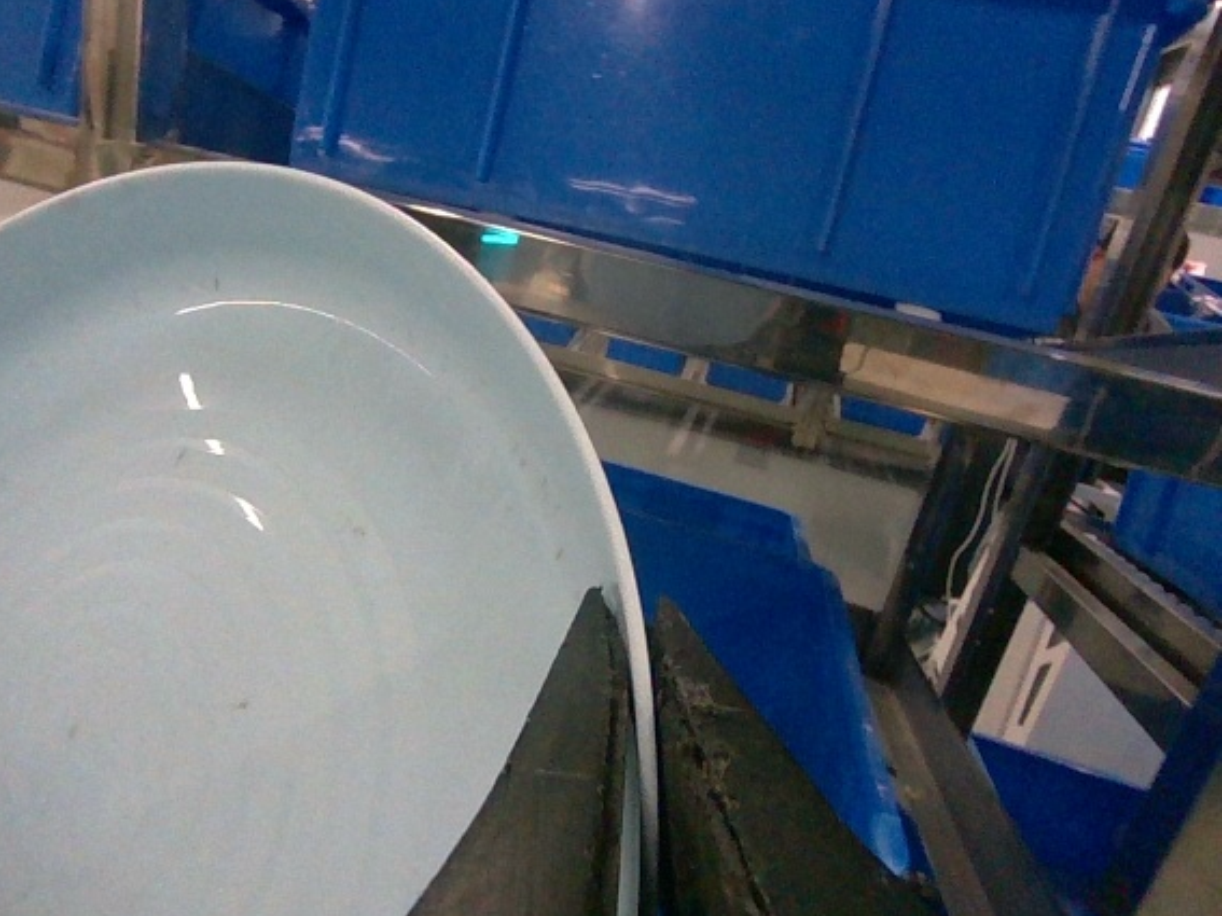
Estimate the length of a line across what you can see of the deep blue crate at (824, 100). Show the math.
Actual size ≈ 42.2 cm
Edge pixels: (317, 11), (1120, 153)
Size in the image = √((1120 − 317)² + (153 − 11)²) = 815 px
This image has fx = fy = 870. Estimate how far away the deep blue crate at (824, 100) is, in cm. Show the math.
Distance from the camera = focal length × actual size / size in the image = 870 × 42.2 / 815 = 45.0 cm
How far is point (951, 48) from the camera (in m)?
0.408
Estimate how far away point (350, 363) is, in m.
0.131
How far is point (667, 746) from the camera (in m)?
0.079
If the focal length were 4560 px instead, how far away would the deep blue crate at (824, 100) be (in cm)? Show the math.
Distance from the camera = focal length × actual size / size in the image = 4560 × 42.2 / 815 = 236.1 cm
